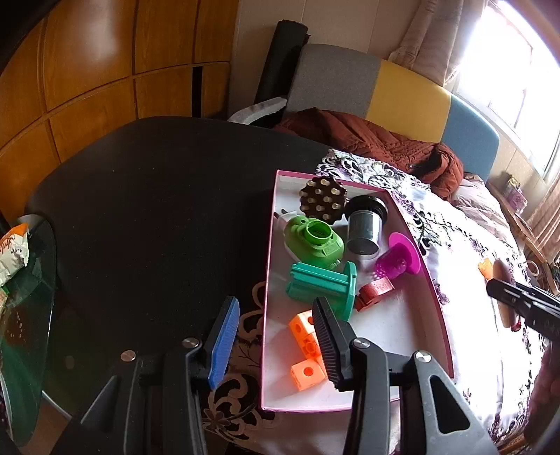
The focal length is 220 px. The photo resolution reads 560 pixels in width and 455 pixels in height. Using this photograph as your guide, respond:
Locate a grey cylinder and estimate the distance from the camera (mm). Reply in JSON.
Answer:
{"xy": [366, 224], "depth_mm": 230}

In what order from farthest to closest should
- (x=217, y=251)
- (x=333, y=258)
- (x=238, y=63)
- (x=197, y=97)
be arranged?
(x=238, y=63)
(x=197, y=97)
(x=217, y=251)
(x=333, y=258)

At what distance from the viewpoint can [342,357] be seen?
67mm

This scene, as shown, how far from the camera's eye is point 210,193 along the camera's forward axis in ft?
0.998

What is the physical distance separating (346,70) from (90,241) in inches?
42.75

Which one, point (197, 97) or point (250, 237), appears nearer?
point (250, 237)

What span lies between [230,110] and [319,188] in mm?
1355

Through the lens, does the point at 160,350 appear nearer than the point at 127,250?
Yes

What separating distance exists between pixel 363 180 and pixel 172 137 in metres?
0.448

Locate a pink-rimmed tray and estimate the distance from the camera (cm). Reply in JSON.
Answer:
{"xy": [408, 315], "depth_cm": 20.3}

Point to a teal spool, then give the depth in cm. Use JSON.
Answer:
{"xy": [322, 284], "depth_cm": 18.1}

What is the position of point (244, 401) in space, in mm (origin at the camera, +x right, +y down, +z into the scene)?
(-25, 128, 140)

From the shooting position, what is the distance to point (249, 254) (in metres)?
0.240

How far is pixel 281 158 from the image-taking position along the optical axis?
39.7 cm

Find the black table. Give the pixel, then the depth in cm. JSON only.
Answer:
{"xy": [157, 195], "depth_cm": 29.0}

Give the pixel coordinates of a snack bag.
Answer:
(12,252)

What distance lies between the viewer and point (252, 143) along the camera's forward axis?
0.432 metres

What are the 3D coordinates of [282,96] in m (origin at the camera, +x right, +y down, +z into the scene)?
(0.037, -0.749, 0.901)

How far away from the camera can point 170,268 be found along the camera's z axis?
21.5 cm

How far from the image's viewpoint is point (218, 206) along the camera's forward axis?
287mm

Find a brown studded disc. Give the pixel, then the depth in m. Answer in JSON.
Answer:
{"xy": [322, 199], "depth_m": 0.258}

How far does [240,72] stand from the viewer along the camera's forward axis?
1.047 metres

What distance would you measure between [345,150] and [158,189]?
0.559 m
